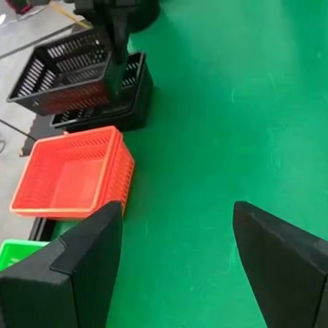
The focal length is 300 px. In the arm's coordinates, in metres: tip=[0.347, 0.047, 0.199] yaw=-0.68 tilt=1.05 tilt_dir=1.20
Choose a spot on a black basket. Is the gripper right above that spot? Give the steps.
Black basket: at (63, 77)
Where the gripper would land: (274, 308)
Gap right in the picture ≈ -0.236 m
Gap up in the picture ≈ 0.349 m
Picture right, in the arm's axes = (cos(yaw), sin(yaw)) = (cos(-0.68), sin(-0.68)) = (0.778, -0.629)
Picture up, in the arm's axes = (-sin(yaw), cos(yaw)) = (0.629, 0.778)
Move = gap right × picture right + gap up × picture up = -0.236 × (0.778, -0.629) + 0.349 × (0.629, 0.778) = (0.036, 0.420) m
Target = tip + move = (0.347, 0.047) + (0.036, 0.420) = (0.383, 0.467) m
Length of the move = √(0.036² + 0.420²) = 0.422 m
Lined up (within 0.02 m)? 0.422 ≥ 0.02, so no
